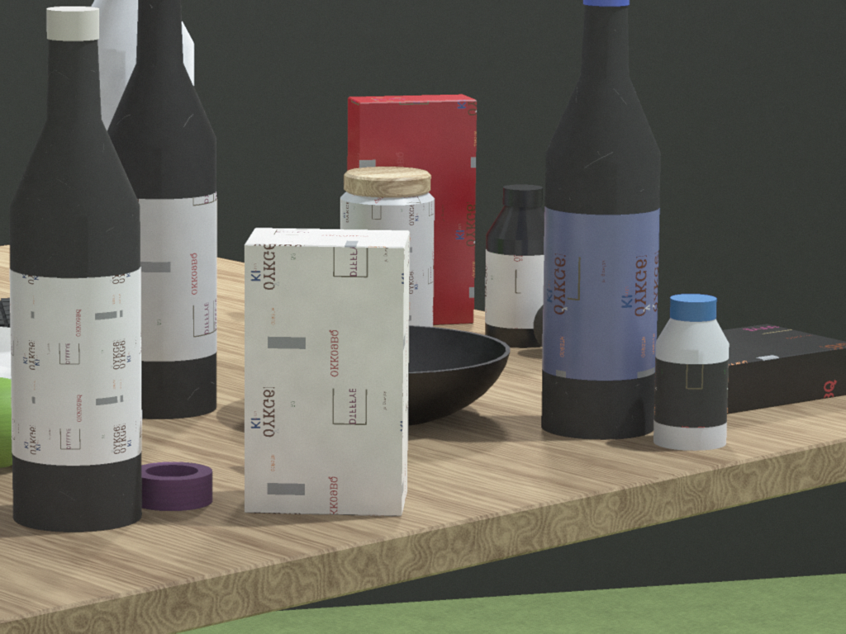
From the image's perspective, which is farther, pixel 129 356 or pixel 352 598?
pixel 352 598

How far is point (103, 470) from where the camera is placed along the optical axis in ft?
6.250

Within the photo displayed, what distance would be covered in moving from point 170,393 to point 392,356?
31.6cm

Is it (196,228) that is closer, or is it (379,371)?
(379,371)

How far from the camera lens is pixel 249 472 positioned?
6.402ft

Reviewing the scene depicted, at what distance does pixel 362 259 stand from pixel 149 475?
0.186 meters

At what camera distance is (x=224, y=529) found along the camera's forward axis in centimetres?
191.7

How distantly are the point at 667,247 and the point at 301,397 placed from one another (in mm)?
3060

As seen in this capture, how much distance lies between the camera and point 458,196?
8.360 feet

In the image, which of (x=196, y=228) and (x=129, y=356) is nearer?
(x=129, y=356)

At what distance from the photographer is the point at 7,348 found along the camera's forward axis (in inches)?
94.10

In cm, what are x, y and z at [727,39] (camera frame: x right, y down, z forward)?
(45.8, -41.8, 493.3)

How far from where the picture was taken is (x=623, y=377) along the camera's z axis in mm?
2159

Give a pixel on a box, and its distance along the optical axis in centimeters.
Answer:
(326,371), 193.8 centimeters

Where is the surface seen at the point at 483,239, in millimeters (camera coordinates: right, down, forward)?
(90, -115, 4884)

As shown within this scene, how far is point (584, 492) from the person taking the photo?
201.8cm

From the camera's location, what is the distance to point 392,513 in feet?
6.403

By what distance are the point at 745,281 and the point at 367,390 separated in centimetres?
311.8
